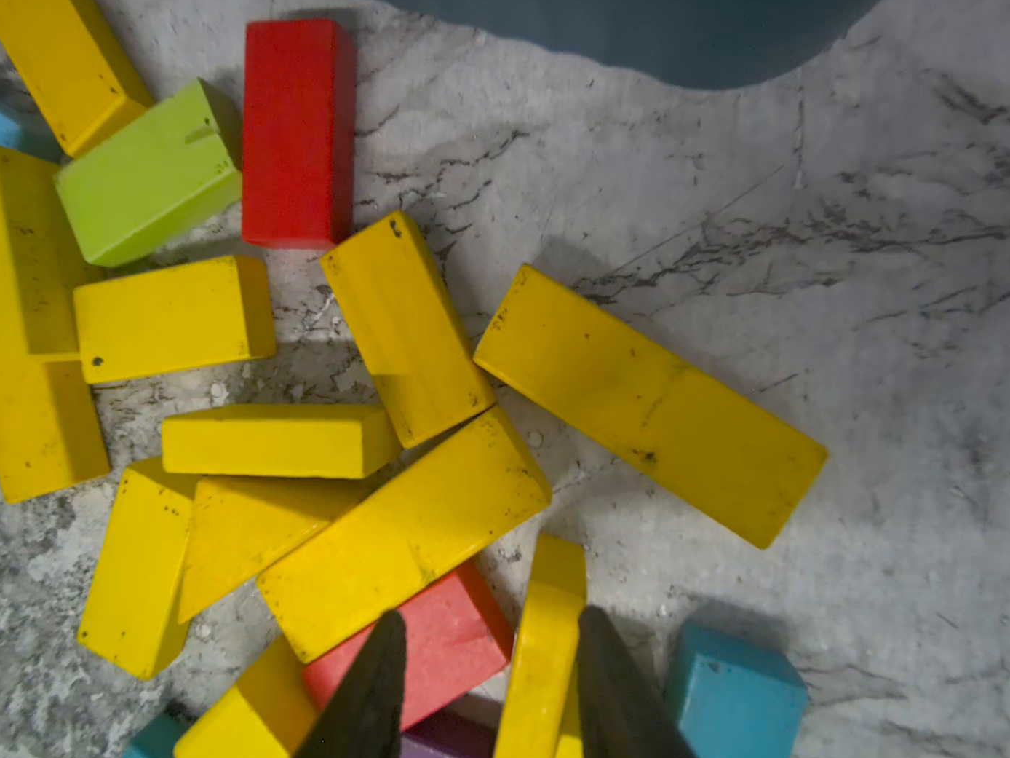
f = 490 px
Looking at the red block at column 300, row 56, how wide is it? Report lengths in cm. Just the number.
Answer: 3.2
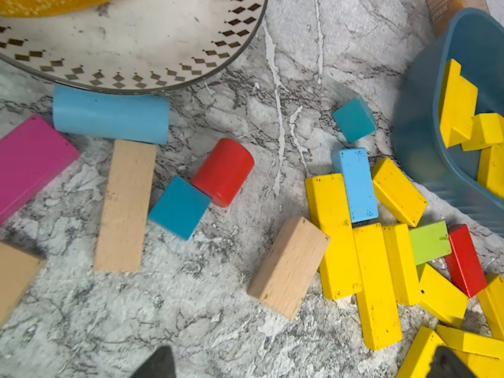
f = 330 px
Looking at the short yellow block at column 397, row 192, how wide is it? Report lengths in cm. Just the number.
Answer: 3.3
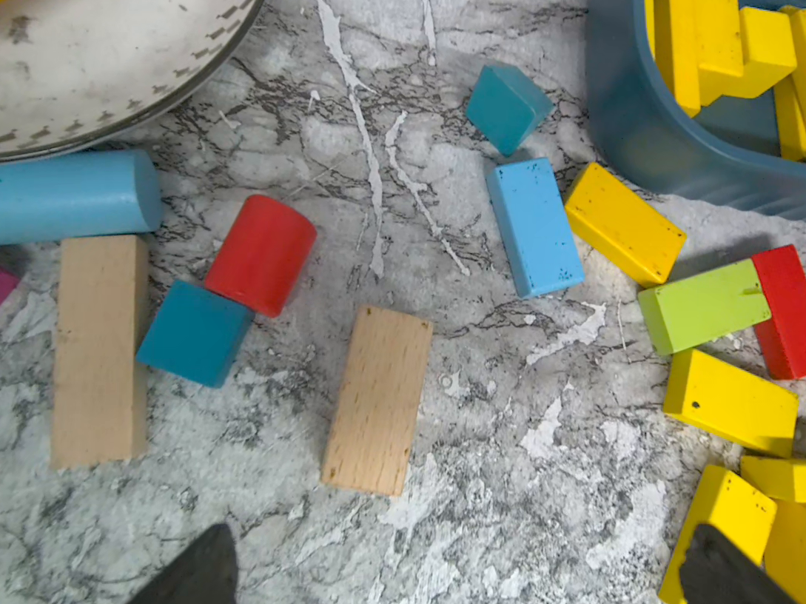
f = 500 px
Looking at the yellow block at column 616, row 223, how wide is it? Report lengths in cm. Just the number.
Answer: 3.2
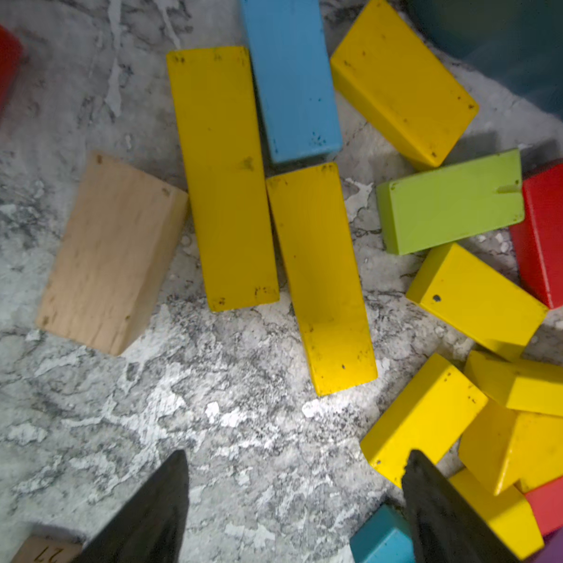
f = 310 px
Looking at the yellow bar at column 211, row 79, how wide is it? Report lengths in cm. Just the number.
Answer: 2.8
